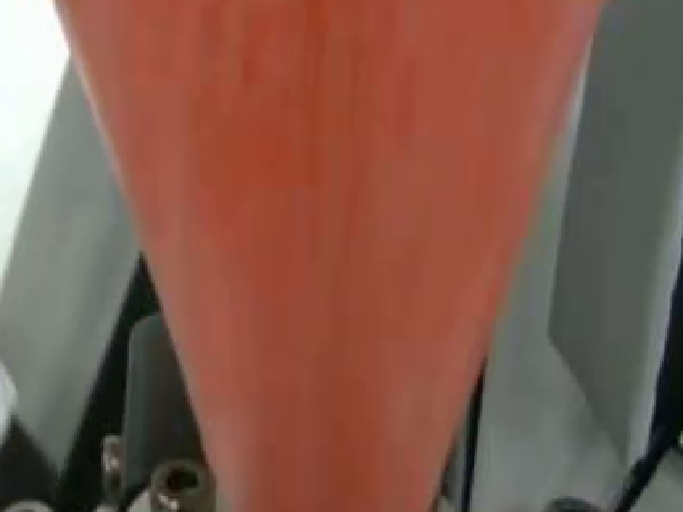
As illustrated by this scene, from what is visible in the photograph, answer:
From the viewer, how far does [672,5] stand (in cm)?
134.5

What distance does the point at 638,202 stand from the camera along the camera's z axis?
151.8cm

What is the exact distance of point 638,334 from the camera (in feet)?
4.96

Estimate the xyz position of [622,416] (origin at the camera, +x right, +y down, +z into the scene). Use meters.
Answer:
(0.496, 0.222, 1.540)

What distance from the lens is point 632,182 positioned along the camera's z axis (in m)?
1.55

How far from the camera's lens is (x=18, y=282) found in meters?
0.73

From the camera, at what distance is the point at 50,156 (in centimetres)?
70.8

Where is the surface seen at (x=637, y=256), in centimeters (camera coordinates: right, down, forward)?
(51.3, 0.4, 153.1)

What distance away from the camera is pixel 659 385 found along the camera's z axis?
5.110 feet

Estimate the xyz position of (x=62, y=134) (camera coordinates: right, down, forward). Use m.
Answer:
(-0.264, -0.087, 0.704)

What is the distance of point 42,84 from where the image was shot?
684mm

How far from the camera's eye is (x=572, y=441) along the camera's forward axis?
251.7cm
